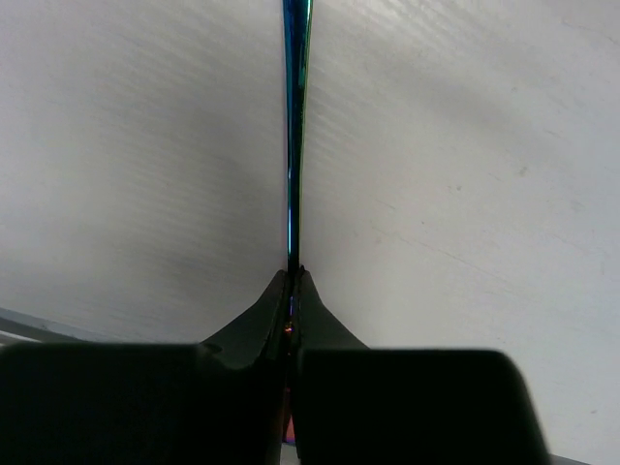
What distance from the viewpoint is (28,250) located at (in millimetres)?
136

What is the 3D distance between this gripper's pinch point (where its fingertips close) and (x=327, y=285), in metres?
0.01

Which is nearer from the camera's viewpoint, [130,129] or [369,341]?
[130,129]

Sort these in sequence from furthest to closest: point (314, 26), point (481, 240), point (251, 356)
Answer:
point (481, 240), point (314, 26), point (251, 356)

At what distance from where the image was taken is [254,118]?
11.9 cm

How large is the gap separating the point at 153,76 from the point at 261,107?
32mm

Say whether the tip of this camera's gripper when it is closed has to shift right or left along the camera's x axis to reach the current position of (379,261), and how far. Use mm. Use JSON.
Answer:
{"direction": "right", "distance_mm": 33}

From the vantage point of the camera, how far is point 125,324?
0.512ft

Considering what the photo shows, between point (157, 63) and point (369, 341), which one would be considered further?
point (369, 341)

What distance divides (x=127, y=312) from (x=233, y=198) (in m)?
0.07

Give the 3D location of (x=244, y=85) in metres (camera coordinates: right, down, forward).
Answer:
(-0.020, -0.046, 0.114)

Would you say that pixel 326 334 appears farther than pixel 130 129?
No

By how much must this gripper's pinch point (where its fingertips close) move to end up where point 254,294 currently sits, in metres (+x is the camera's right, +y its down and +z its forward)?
(-0.016, 0.006, 0.003)

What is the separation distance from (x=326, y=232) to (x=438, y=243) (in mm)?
44

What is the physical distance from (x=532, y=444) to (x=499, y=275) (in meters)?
0.14

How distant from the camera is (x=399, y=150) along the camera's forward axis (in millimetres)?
128

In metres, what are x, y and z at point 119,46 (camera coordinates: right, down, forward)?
(-0.054, -0.054, 0.106)

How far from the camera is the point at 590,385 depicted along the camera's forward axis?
0.20m

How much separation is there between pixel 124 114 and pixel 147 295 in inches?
2.76

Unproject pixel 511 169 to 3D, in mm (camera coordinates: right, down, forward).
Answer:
(71, -25, 134)

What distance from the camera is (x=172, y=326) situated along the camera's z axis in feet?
0.52

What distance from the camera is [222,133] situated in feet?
0.39

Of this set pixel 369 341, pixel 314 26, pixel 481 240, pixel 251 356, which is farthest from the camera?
pixel 369 341

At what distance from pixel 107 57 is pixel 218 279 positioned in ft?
0.27

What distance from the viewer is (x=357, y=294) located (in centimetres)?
15.7

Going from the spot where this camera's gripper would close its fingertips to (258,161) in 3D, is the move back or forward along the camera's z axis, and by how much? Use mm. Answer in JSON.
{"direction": "back", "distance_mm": 24}

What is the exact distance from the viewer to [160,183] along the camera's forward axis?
0.13m
